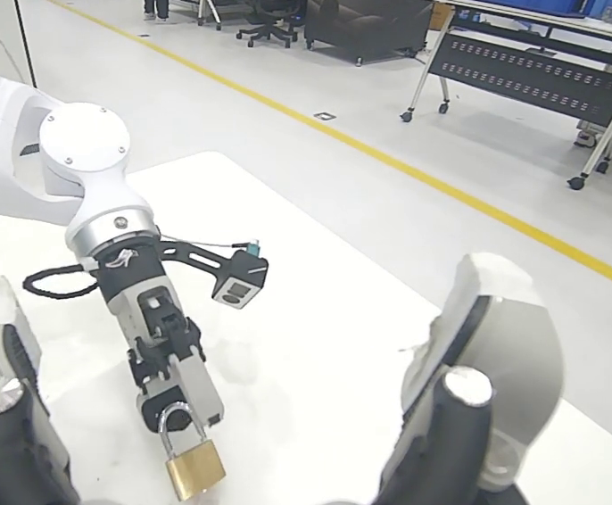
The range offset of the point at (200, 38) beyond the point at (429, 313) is 418.9 centimetres.
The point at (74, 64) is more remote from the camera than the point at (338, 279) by 298.9 centimetres.
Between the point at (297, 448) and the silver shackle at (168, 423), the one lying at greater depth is the point at (297, 448).
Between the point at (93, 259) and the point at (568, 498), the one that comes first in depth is the point at (93, 259).
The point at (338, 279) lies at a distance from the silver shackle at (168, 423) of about 33.7 centimetres.
